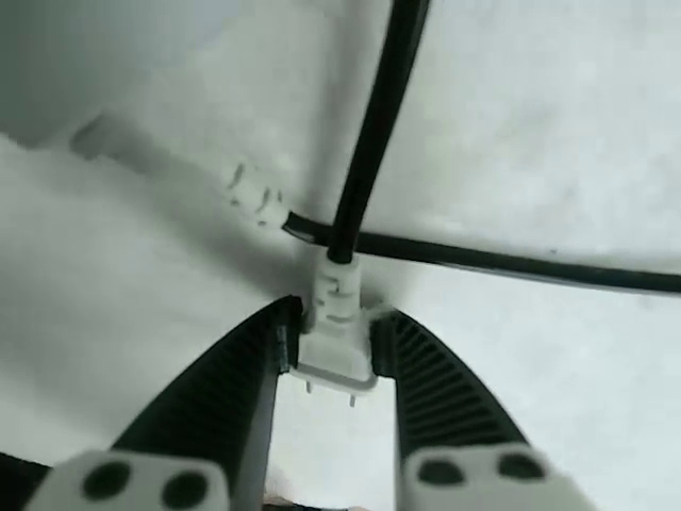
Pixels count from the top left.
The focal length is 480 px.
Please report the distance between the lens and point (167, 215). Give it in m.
I'd say 0.110 m.
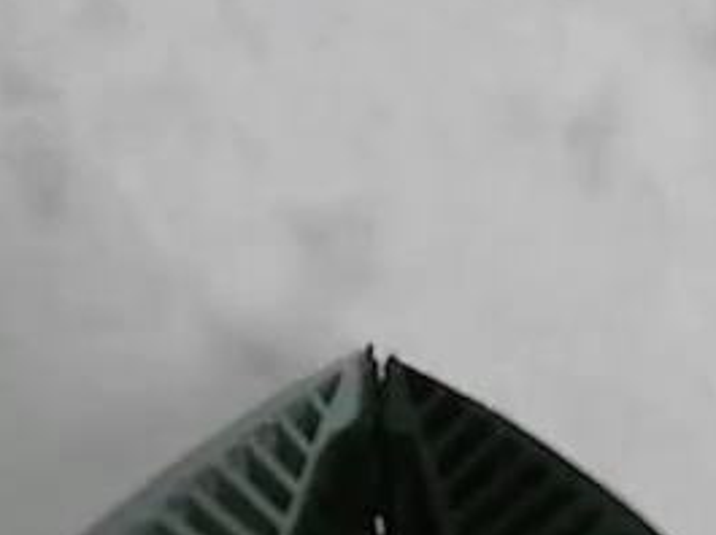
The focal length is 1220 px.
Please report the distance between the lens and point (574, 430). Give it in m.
I'd say 0.139 m.
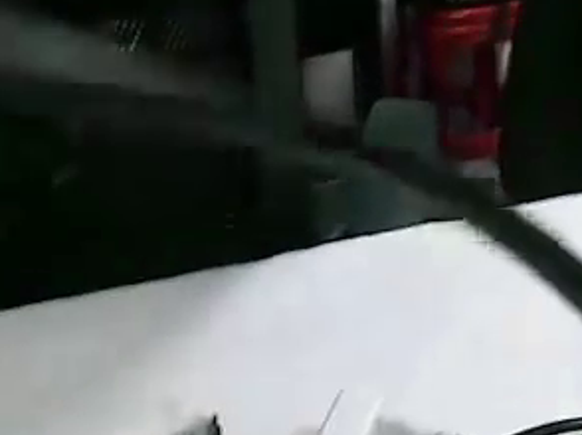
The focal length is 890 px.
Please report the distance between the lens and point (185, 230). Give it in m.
I'd say 0.599 m.
